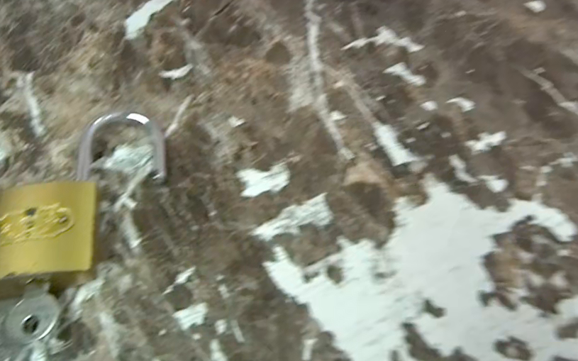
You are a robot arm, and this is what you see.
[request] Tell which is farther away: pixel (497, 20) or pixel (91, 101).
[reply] pixel (497, 20)
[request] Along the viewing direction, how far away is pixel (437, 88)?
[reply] About 263 mm from the camera.
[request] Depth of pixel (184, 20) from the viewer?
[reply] Depth: 279 mm.
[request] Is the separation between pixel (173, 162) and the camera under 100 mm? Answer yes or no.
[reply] no
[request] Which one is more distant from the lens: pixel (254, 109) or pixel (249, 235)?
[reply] Pixel (254, 109), by depth.
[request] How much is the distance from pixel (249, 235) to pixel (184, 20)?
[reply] Somewhere around 138 mm.
